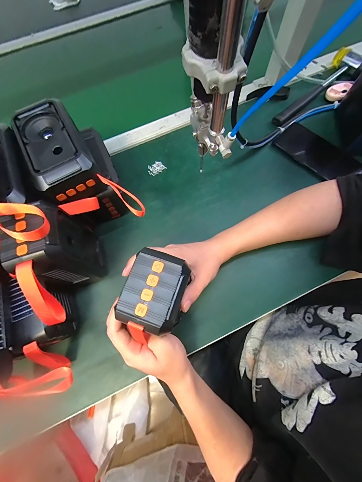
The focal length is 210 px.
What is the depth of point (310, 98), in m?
0.433
